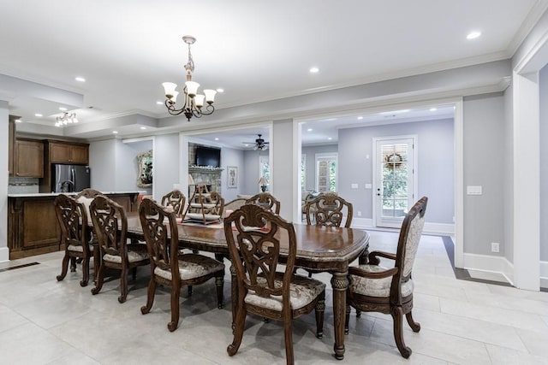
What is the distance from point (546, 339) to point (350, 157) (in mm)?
5703

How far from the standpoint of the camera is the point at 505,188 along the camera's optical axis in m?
3.57

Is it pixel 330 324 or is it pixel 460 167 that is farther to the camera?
pixel 460 167

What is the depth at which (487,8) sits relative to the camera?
2.48 meters

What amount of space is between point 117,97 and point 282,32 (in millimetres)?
3603

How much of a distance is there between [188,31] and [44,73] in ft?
8.51

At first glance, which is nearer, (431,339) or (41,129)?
(431,339)

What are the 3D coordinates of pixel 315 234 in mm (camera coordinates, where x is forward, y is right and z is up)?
(2469, 364, -457)

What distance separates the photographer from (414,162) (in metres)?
6.83

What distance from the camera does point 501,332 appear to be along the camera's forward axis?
220 cm

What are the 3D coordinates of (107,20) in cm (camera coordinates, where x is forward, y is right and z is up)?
(260, -154, 150)

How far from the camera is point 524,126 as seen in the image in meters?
3.07

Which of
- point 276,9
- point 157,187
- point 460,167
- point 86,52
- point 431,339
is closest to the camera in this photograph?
point 431,339

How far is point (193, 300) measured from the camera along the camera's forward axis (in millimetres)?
2816

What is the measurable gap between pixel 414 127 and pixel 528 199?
4.11 meters

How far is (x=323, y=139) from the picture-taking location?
962 cm

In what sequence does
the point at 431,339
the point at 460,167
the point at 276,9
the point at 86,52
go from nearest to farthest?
the point at 431,339
the point at 276,9
the point at 86,52
the point at 460,167

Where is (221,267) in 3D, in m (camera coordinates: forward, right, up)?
(2.58, -0.48, -0.78)

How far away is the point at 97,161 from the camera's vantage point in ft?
25.3

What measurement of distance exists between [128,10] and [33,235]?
412 cm

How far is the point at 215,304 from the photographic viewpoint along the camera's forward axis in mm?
2729

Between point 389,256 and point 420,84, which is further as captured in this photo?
point 420,84

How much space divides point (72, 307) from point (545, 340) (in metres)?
3.95
